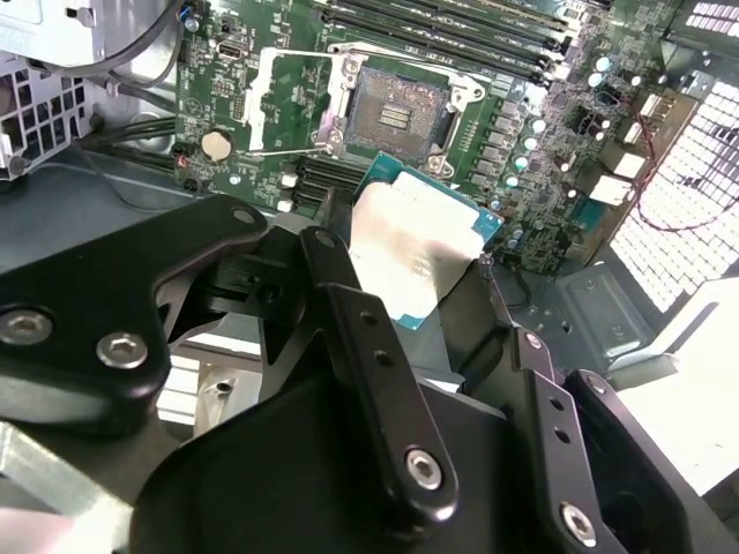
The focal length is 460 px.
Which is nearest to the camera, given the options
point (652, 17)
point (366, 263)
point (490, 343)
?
point (490, 343)

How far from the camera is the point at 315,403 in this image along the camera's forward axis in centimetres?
7.3

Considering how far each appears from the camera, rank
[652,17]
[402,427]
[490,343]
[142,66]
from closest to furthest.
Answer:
[402,427]
[490,343]
[652,17]
[142,66]

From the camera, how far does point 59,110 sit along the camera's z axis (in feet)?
0.93

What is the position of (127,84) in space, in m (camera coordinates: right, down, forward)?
(-0.164, -0.130, 0.309)

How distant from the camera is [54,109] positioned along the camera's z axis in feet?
0.92

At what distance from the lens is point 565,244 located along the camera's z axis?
0.34 m

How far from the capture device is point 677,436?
0.25 meters

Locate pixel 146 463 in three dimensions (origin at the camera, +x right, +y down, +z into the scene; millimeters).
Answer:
(-30, 25, 61)

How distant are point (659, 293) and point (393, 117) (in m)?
0.19

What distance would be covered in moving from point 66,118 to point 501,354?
314 mm

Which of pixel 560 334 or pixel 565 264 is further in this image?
pixel 565 264

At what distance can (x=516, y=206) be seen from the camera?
13.32 inches

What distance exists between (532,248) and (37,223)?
336 mm

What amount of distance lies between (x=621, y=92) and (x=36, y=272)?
326mm

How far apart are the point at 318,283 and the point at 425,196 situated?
57 millimetres

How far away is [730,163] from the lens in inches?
9.16

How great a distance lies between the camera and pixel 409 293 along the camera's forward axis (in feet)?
0.51

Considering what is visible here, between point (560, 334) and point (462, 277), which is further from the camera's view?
point (560, 334)

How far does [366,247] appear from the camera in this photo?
145mm

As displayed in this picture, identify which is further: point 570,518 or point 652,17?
point 652,17

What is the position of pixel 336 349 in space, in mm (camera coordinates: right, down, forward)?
(-6, 13, 80)

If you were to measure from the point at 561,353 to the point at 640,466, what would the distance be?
204mm
